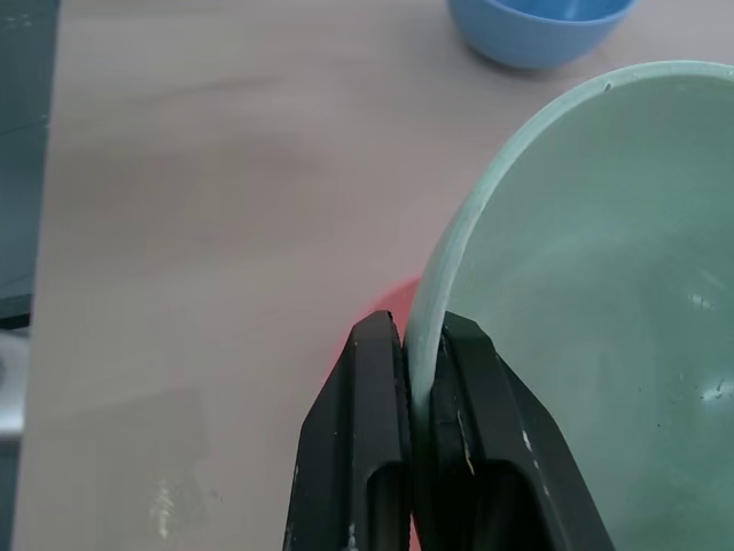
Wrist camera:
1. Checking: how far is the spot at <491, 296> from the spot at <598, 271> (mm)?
approx. 36 millimeters
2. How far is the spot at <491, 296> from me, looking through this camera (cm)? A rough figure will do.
approx. 12 centimeters
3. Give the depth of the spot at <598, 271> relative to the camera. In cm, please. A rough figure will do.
approx. 13 centimeters
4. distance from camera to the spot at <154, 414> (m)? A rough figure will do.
approx. 0.20 meters
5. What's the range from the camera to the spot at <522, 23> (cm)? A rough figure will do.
approx. 28 centimeters
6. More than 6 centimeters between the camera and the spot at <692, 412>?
yes
